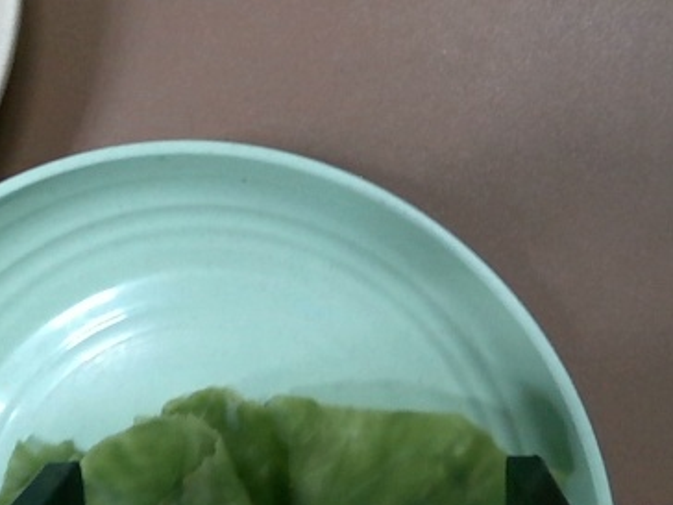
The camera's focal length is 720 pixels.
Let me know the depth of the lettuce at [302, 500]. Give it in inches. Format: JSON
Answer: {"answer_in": 6.5}
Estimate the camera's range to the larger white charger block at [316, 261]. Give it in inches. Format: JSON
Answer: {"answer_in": null}
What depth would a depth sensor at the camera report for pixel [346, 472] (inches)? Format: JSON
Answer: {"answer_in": 6.5}
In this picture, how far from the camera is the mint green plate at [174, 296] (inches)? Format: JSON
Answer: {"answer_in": 7.2}
